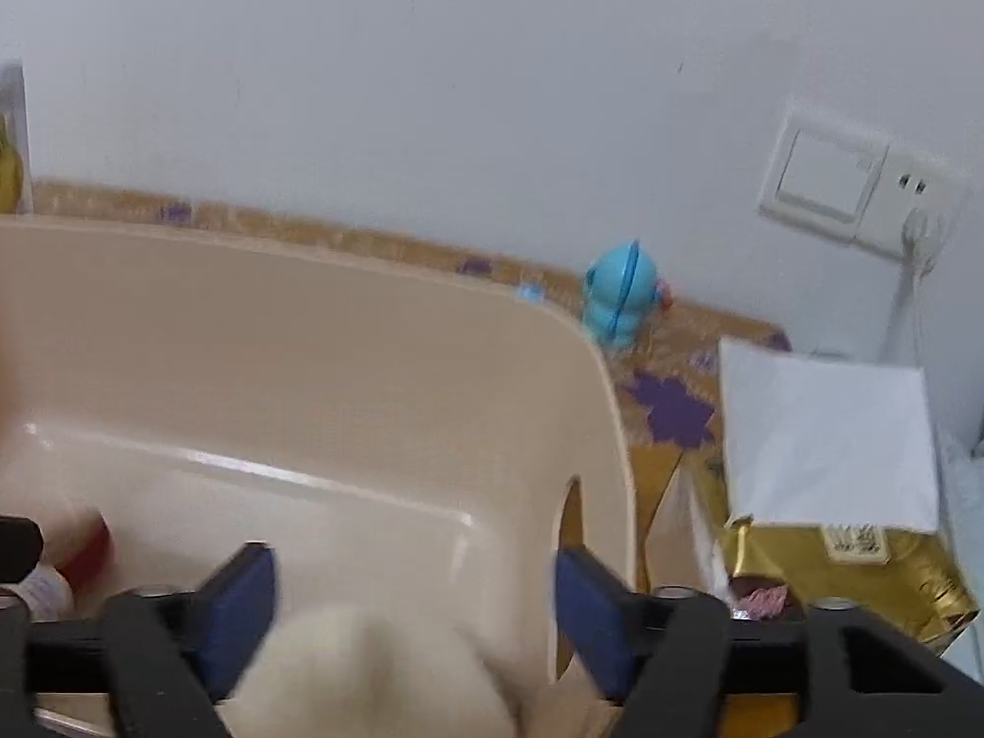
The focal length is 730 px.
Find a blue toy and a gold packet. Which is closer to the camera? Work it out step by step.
Blue toy: pixel (619, 295), depth ~ 46.1 cm
Gold packet: pixel (845, 565), depth ~ 25.6 cm
Compare the depths: 25.6 < 46.1
Closer to the camera: gold packet
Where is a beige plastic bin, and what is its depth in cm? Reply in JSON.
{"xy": [233, 251], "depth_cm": 29.0}
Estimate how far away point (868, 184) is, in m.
0.475
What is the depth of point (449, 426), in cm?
31.9
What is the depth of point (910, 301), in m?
0.525
